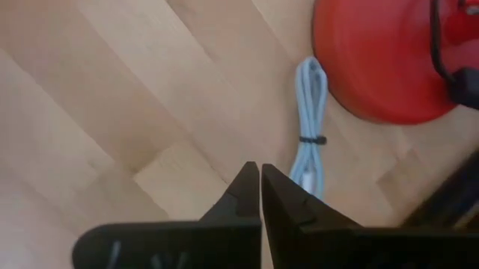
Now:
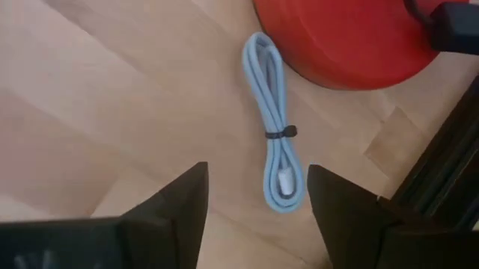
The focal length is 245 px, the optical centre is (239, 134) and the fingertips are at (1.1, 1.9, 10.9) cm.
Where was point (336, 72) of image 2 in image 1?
[368, 102]
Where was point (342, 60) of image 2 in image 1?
[375, 93]
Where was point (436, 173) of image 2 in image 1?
[438, 218]
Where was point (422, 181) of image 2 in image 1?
[423, 222]
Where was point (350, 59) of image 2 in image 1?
[381, 93]
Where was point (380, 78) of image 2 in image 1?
[402, 115]
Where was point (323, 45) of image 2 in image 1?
[362, 78]
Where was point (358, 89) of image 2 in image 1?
[382, 121]
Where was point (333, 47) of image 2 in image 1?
[370, 81]
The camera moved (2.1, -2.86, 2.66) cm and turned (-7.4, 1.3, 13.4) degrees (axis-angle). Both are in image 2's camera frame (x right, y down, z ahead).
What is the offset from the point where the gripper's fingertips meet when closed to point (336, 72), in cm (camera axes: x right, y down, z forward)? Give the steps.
In image 1: (368, 102)
Lens distortion: small
Without the rotation = (368, 102) rotated by (7.4, -1.3, -13.4) degrees = (350, 40)
Parallax in y = 40 - 72 = -32 px
Pixels from centre = 40 - 134 = -94 px
Depth = (focal length * move down - pixels from centre * move ahead) / parallax = (245 * (-2.86) - (-94) * 2.66) / (-32) = (-700.7 - (-250.04)) / (-32) = -450.66 / (-32) = 14.1 cm
Right of the camera = (x - centre x) * depth / focal length = (336 - 239) * 14.1 / 245 = 5.6 cm
Down from the camera = (y - centre y) * depth / focal length = (72 - 134) * 14.1 / 245 = -3.6 cm
Offset = (right, down, depth) - fingertips = (5.6, -3.6, 14.1) - (1.1, 1.9, 10.9) = (4.5, -5.5, 3.2) cm
Between the fingers? no
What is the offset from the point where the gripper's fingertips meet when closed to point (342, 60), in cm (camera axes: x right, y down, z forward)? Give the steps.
In image 1: (375, 93)
Lens distortion: small
Without the rotation = (375, 93) rotated by (7.4, -1.3, -13.4) degrees = (356, 29)
Parallax in y = 29 - 60 = -31 px
Pixels from centre = 29 - 134 = -105 px
Depth = (focal length * move down - pixels from centre * move ahead) / parallax = (245 * (-2.86) - (-105) * 2.66) / (-31) = (-700.7 - (-279.3)) / (-31) = -421.4 / (-31) = 13.6 cm
Right of the camera = (x - centre x) * depth / focal length = (342 - 239) * 13.6 / 245 = 5.7 cm
Down from the camera = (y - centre y) * depth / focal length = (60 - 134) * 13.6 / 245 = -4.1 cm
Offset = (right, down, depth) - fingertips = (5.7, -4.1, 13.6) - (1.1, 1.9, 10.9) = (4.6, -6.0, 2.7) cm
Between the fingers? no
